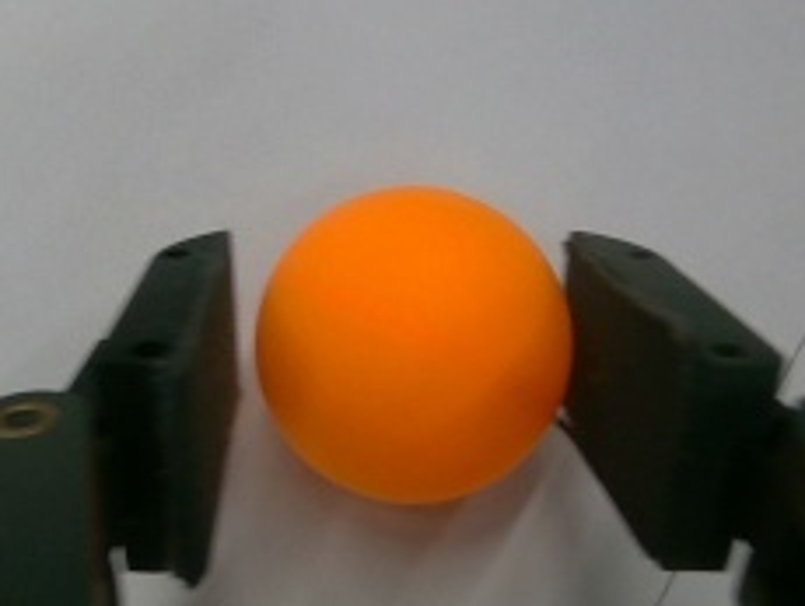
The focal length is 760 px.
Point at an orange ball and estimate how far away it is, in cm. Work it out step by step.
Location: (414, 320)
Opposite edges: (302, 457), (523, 236)
Span in the image = √((523 - 302)² + (457 - 236)²) = 313 px
Actual span ≈ 3.6 cm
Distance from the camera = focal length · actual span / span in the image = 760 · 3.6 / 313 = 8.7 cm
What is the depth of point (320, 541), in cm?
10.8
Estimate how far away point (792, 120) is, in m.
0.140
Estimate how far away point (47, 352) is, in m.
0.115
